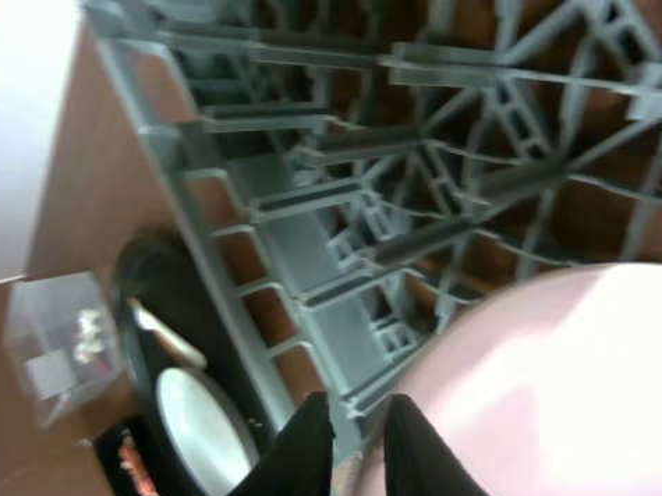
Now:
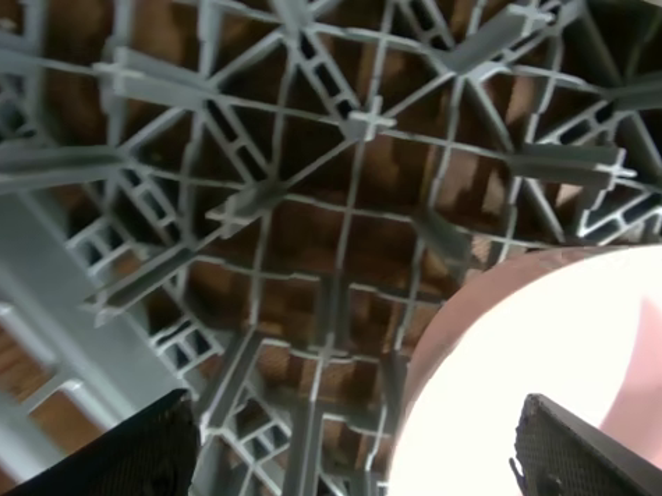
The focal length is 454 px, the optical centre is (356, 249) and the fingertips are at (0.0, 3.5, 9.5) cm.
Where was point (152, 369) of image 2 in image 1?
[367, 348]
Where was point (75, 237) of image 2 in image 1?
[334, 239]
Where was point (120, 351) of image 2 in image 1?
[345, 329]
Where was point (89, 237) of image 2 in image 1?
[340, 241]
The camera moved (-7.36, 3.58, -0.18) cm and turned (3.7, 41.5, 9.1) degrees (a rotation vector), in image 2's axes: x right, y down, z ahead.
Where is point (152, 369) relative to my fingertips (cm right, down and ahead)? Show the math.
Match in image 1: (367, 348)
Lens distortion: small
With the camera's turn undone = (367, 348) rotated by (-3.7, -41.5, -9.1) degrees = (-1, 443)
Disparity in x = -1 - 152 = -153 px
Pixels from centre = -1 - 356 = -357 px
Depth = (focal length * move right - pixels from centre * move ahead) / disparity = (454 * (-7.36) - (-357) * (-0.18)) / (-153) = (-3341.44 - 64.26) / (-153) = -3405.7 / (-153) = 22.3 cm
Right of the camera ≈ -10.1 cm
Down from the camera ≈ 6.0 cm
Offset = (right, down, depth) - fingertips = (-10.1, 6.0, 22.3) - (0.0, 3.5, 9.5) = (-10.1, 2.5, 12.8) cm
Between the fingers? no
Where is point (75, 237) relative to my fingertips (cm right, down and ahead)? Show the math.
Match in image 1: (334, 239)
Lens distortion: small
With the camera's turn undone = (334, 239) rotated by (-3.7, -41.5, -9.1) degrees = (-84, 311)
Disparity in x = -84 - 75 = -159 px
Pixels from centre = -84 - 356 = -440 px
Depth = (focal length * move right - pixels from centre * move ahead) / disparity = (454 * (-7.36) - (-440) * (-0.18)) / (-159) = (-3341.44 - 79.2) / (-159) = -3420.64 / (-159) = 21.5 cm
Right of the camera = (x - centre x) * depth / focal length = (75 - 356) * 21.5 / 454 = -13.3 cm
Down from the camera = (y - centre y) * depth / focal length = (237 - 249) * 21.5 / 454 = -0.6 cm
Offset = (right, down, depth) - fingertips = (-13.3, -0.6, 21.5) - (0.0, 3.5, 9.5) = (-13.3, -4.1, 12.0) cm
Between the fingers? no
